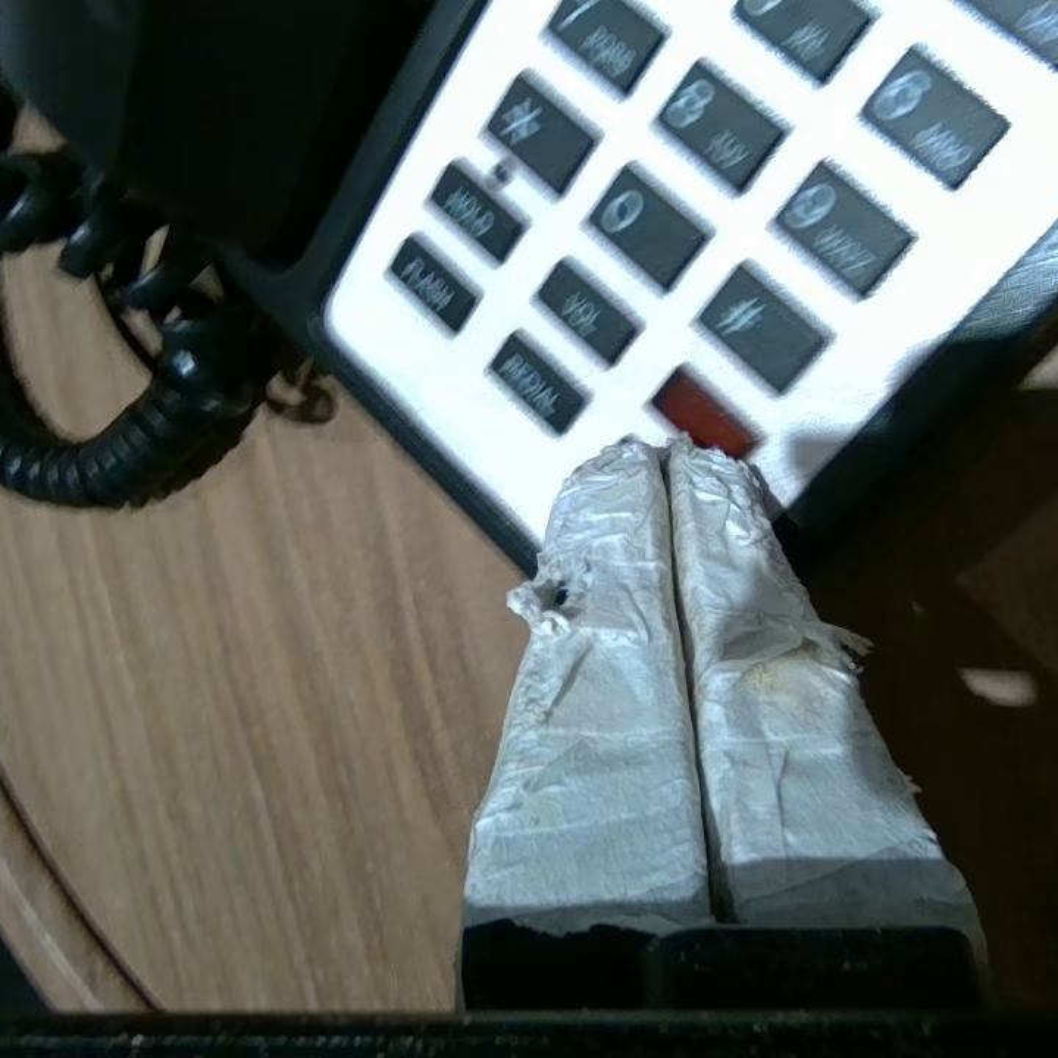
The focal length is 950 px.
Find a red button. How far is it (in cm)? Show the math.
Pixel: (689, 406)
Edge pixels: (664, 384), (744, 456)
Size in the image = sqrt((744 - 664)**2 + (456 - 384)**2) = 108 px
Physical size ~ 1.5 cm
Distance from the camera = focal length * physical size / size in the image = 950 * 1.5 / 108 = 13.2 cm
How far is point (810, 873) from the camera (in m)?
0.069
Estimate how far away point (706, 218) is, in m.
0.124
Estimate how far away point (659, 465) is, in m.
0.115
